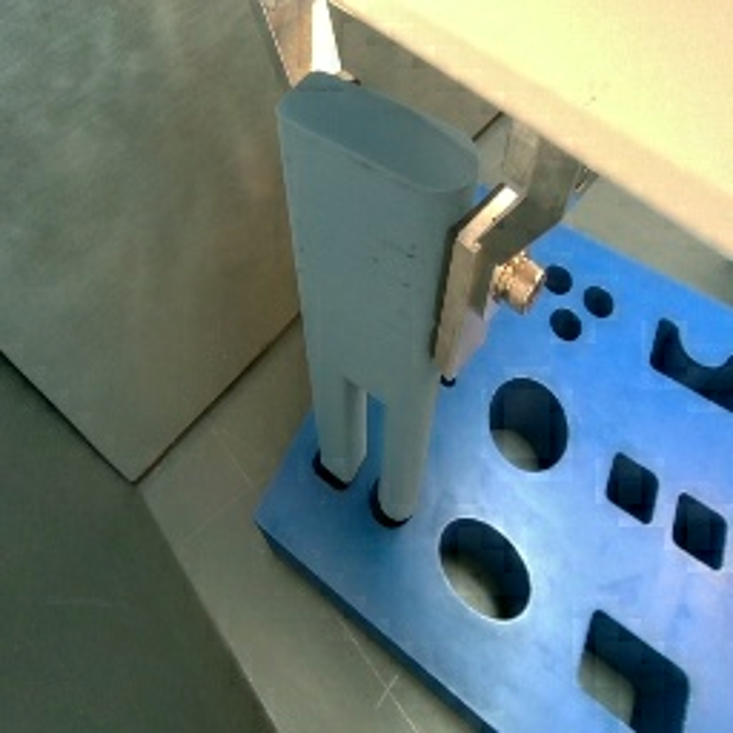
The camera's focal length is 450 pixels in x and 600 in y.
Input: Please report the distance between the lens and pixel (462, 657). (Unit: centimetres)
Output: 20.1 centimetres.
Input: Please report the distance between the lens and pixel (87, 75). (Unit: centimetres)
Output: 25.8 centimetres.
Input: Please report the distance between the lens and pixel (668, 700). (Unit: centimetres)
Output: 20.4 centimetres.
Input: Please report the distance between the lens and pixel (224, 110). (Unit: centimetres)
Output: 29.7 centimetres.
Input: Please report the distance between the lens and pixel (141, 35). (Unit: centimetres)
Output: 27.0 centimetres.
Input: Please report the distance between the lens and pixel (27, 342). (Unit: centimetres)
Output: 25.5 centimetres.
